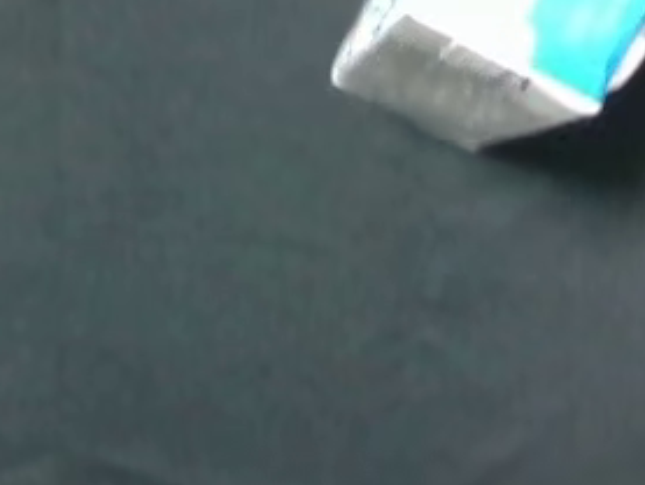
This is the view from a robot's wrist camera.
So which is further, the spot at column 355, row 304 or the spot at column 539, row 82?

the spot at column 355, row 304

What is the distance between the camera and the spot at column 110, row 15 in cm?

about 34.8 centimetres

Distance, the spot at column 110, row 15 to the spot at column 313, row 313 in cm?

about 8.9 centimetres

I'd like the distance from the camera to the spot at column 313, row 313. (Unit: cm)

about 35.2 centimetres

quick q: the spot at column 620, row 150 under 50 centimetres from the cam?

yes

